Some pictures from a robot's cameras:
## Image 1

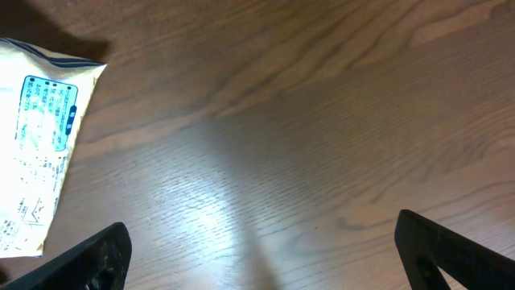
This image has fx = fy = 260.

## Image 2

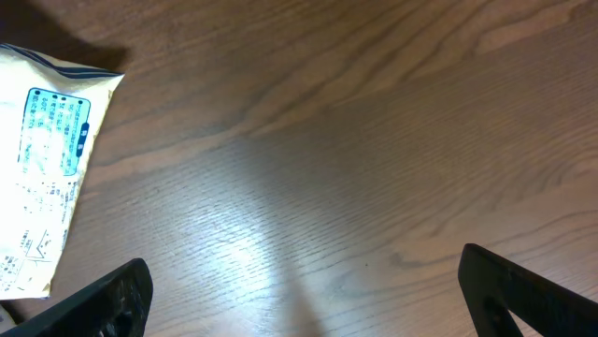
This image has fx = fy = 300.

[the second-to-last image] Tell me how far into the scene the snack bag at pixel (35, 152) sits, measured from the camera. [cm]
Looks like 21.2 cm.
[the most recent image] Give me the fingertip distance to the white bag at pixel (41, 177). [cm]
21.6 cm in a straight line.
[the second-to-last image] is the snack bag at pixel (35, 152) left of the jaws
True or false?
true
